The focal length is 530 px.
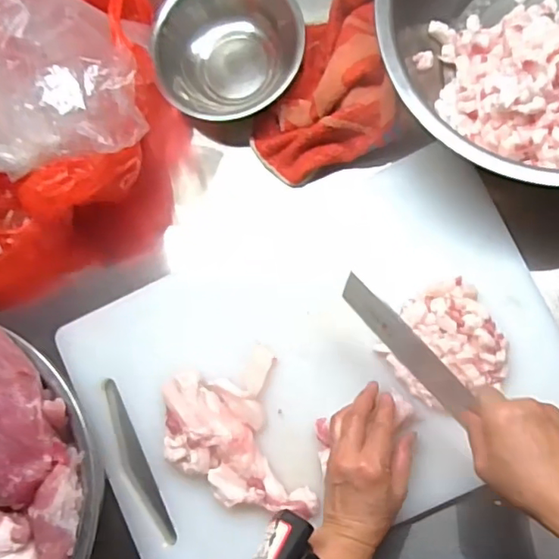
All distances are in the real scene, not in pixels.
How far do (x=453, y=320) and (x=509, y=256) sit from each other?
9.0 cm

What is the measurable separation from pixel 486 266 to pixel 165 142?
400 millimetres

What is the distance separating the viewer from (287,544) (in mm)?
394

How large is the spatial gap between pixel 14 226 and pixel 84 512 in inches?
12.39

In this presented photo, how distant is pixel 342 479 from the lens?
0.436 meters

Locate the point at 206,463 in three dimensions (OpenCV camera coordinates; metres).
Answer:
(-0.071, 0.184, 0.517)

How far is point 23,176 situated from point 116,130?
9.6 cm

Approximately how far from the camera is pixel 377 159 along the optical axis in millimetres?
601

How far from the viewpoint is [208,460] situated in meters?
0.519

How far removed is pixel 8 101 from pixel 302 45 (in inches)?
11.33

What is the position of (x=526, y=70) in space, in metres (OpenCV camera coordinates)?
(0.221, -0.182, 0.487)

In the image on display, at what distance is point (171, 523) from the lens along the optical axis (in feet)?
1.749

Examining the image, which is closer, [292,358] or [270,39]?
[292,358]

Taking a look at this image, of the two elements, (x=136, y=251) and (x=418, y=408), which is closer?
(x=418, y=408)

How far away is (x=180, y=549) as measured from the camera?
525 mm

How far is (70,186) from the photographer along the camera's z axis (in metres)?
0.546

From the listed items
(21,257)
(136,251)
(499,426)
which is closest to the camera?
(499,426)

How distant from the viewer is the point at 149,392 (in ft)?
1.854

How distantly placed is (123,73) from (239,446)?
1.172 feet

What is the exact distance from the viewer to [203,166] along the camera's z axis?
752mm

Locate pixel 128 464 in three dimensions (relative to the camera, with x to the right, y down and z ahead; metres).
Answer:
(-0.161, 0.201, 0.572)

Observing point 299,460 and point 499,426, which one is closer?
point 499,426

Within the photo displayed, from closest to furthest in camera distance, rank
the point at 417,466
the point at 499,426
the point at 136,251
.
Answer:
the point at 499,426 < the point at 417,466 < the point at 136,251
